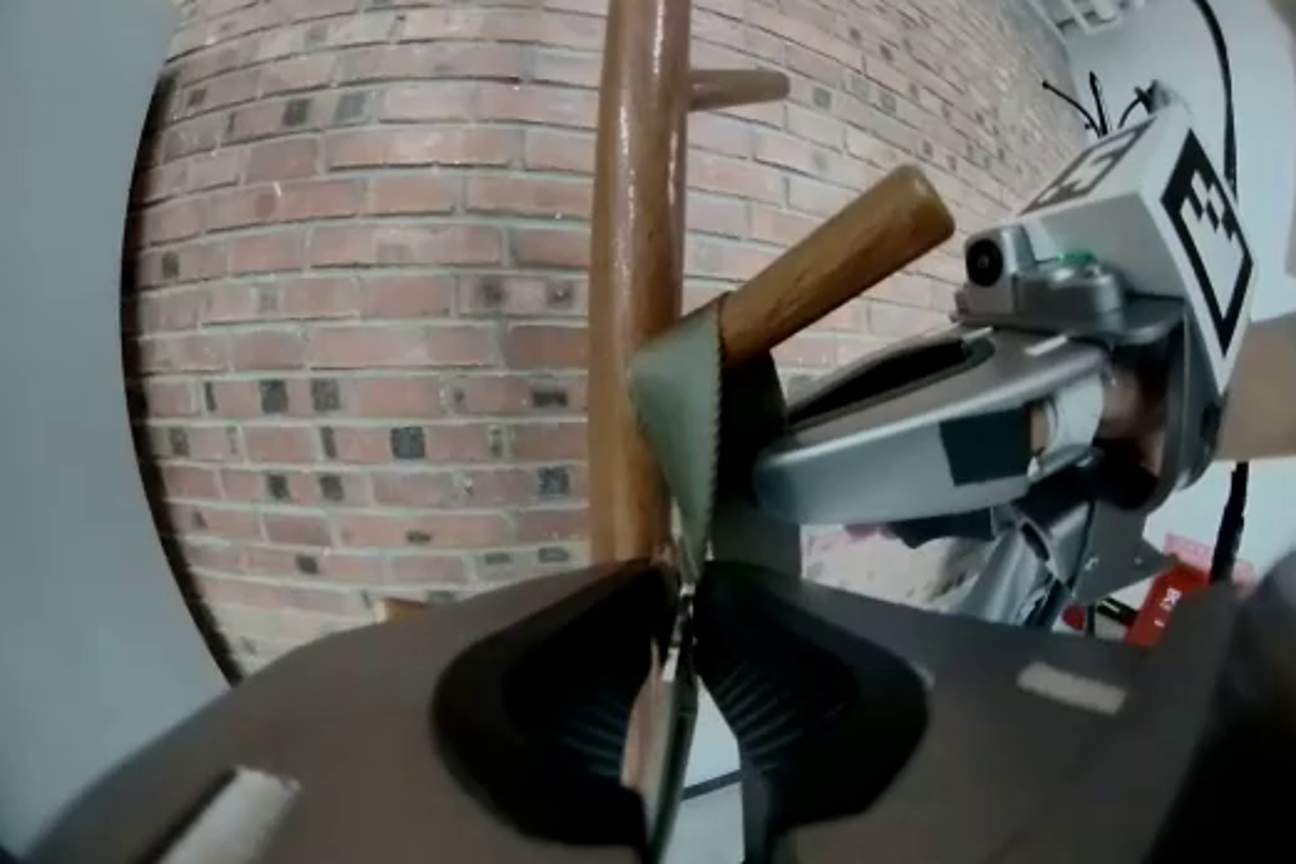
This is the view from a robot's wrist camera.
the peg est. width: 1.6 cm
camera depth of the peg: 7.0 cm
